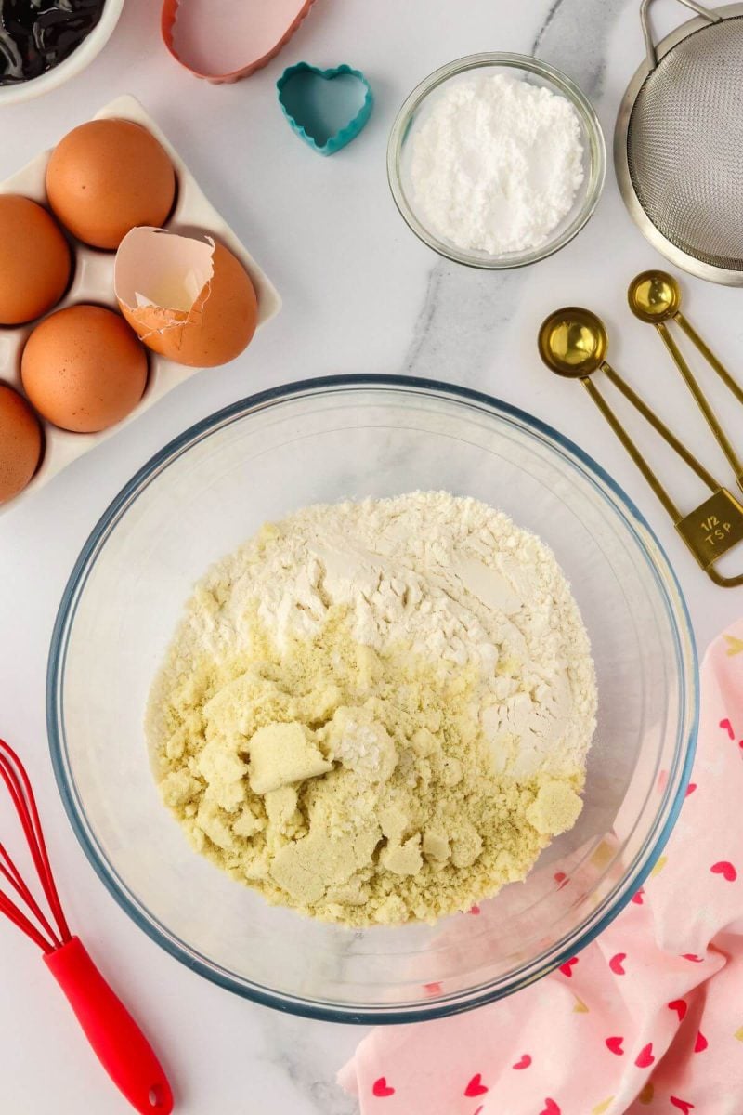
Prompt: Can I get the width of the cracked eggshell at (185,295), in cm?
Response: 3.9 cm.

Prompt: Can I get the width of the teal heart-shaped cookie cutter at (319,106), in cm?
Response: 3.3 cm.

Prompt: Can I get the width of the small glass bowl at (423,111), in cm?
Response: 7.4 cm.

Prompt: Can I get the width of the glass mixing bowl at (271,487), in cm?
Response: 22.1 cm.

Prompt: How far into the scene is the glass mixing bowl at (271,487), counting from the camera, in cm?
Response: 43.0 cm.

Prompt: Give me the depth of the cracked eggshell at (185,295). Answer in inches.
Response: 15.4 in.

